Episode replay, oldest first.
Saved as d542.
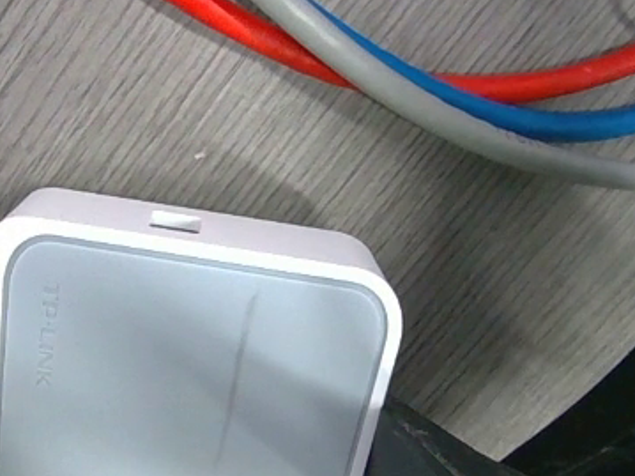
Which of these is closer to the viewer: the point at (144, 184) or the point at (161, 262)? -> The point at (161, 262).
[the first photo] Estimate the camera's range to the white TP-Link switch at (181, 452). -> Approx. 13.2 cm.
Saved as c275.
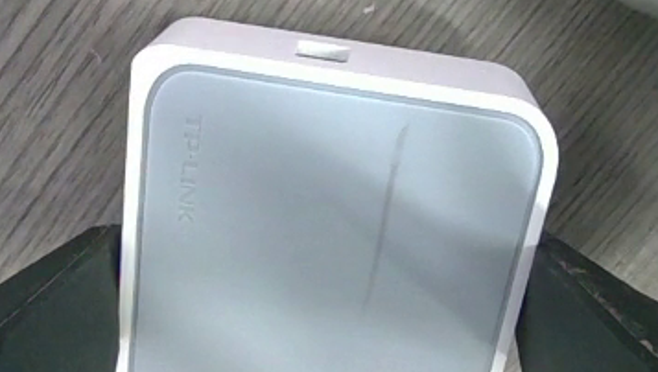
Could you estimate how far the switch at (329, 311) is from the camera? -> Approx. 14.0 cm.
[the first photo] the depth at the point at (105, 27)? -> Approx. 14.0 cm.
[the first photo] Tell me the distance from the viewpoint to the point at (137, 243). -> Approx. 12.1 cm.
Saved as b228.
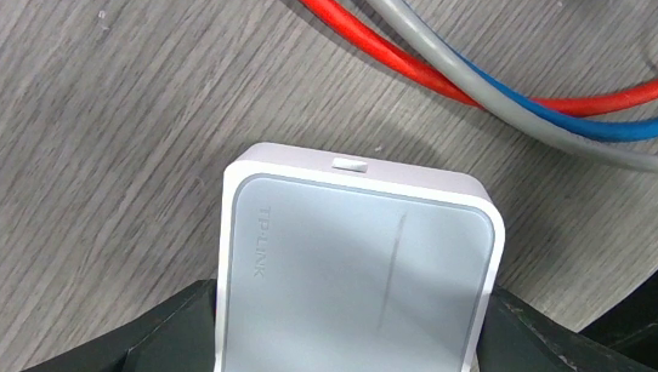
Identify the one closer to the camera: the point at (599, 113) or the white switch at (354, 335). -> The white switch at (354, 335).
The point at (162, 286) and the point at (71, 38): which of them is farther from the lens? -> The point at (162, 286).
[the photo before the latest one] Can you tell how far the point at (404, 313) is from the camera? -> Approx. 14.0 cm.
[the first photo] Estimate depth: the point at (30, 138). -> Approx. 14.0 cm.
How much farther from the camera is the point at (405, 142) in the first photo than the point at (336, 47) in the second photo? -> 3.4 cm.
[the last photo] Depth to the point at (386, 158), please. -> Approx. 16.2 cm.
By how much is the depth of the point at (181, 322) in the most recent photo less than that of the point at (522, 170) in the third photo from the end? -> 5.1 cm.
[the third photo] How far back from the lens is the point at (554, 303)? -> Approx. 18.8 cm.
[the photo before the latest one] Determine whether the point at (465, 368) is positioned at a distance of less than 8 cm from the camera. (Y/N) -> N.
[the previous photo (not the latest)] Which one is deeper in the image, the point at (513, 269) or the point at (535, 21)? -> The point at (535, 21).
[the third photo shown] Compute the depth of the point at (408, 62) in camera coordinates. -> Approx. 14.8 cm.
